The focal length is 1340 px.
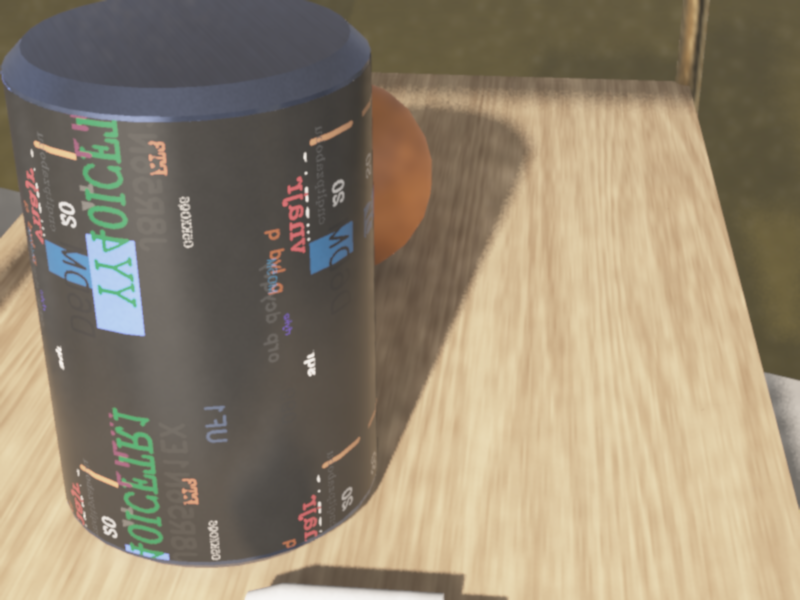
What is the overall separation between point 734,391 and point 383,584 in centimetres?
12.1

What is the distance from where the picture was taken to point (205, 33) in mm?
270

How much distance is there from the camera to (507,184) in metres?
0.479

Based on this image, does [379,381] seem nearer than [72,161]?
No

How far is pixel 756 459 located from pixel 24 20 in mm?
3945

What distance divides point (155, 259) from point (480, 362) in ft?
0.452

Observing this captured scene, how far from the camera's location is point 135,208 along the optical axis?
0.814ft

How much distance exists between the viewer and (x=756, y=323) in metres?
2.330

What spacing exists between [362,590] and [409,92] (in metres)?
0.332

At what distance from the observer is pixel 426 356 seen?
37.3 cm

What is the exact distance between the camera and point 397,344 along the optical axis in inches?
14.91

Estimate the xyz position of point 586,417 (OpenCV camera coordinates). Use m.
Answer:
(0.048, 0.030, 0.345)

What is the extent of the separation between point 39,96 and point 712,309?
8.73 inches

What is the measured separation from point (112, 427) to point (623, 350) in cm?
15.8

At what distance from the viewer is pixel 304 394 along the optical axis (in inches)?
10.88

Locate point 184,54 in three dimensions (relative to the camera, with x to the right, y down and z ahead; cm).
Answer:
(-4.2, -4.7, 25.8)

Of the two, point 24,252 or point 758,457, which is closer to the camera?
point 758,457

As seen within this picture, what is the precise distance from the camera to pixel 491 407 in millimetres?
349

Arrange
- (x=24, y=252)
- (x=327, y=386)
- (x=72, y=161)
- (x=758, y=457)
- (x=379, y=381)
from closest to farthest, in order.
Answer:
(x=72, y=161)
(x=327, y=386)
(x=758, y=457)
(x=379, y=381)
(x=24, y=252)

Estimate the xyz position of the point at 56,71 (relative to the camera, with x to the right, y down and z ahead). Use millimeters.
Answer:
(-64, -43, 249)

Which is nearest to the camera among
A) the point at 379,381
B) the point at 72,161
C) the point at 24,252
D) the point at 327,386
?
the point at 72,161

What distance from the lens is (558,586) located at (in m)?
0.287
